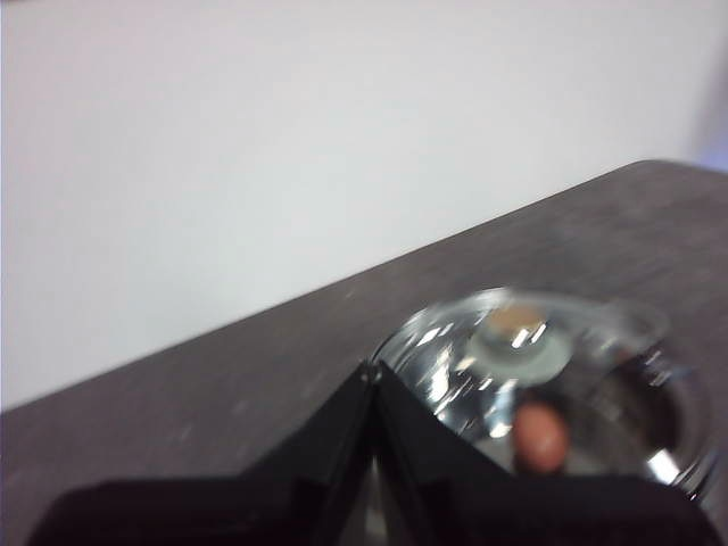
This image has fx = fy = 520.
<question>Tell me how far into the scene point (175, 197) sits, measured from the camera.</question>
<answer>66.2 centimetres</answer>
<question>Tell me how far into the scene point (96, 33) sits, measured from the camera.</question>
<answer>54.6 centimetres</answer>
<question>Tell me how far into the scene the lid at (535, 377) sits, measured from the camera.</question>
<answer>34.0 centimetres</answer>
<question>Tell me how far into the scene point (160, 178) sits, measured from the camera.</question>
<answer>64.3 centimetres</answer>
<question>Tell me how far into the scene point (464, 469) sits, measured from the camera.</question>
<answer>7.9 centimetres</answer>
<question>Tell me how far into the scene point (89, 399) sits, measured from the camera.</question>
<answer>67.0 centimetres</answer>
